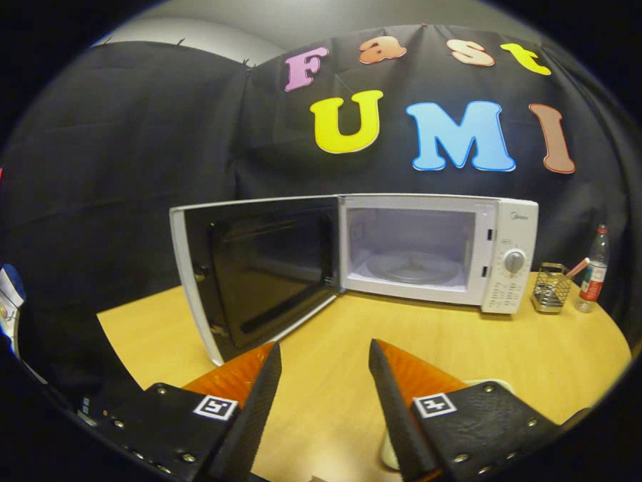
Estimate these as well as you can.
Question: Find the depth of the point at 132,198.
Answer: Roughly 68.5 centimeters.

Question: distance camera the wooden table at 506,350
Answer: That's 24.2 centimeters.

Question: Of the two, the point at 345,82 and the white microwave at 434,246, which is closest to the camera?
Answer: The white microwave at 434,246 sits closer.

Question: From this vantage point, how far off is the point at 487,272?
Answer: Looks like 35.6 centimeters.

